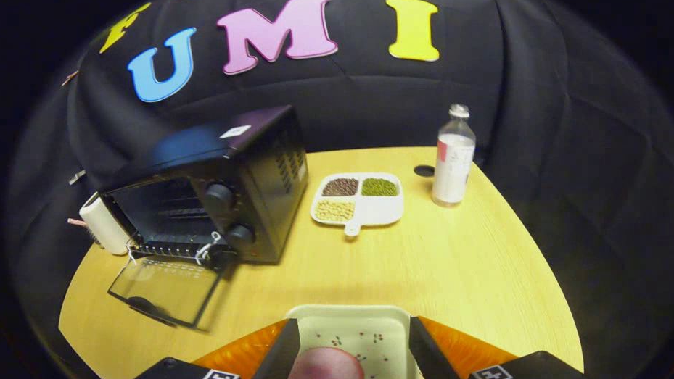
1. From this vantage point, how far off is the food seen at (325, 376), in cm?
15.5 centimetres
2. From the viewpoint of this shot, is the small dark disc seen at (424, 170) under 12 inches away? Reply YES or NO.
NO
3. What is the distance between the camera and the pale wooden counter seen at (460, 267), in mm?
263 millimetres
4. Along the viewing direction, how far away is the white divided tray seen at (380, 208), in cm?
37.6 centimetres
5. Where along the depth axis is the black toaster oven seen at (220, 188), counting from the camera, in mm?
226 millimetres
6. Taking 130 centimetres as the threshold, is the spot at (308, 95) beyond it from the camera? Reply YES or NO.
NO
